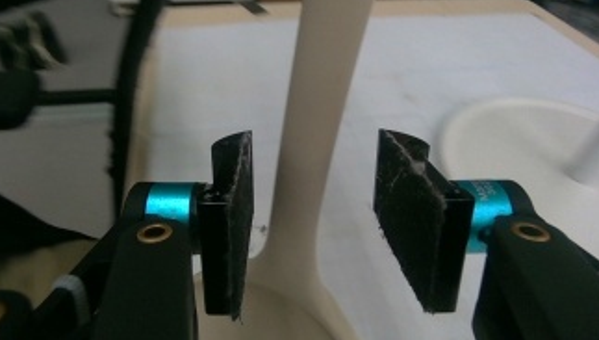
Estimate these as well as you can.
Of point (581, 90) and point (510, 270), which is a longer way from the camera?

Looks like point (581, 90).

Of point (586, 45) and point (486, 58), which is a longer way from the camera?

Looks like point (586, 45).

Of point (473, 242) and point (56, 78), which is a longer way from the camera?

Looks like point (56, 78).

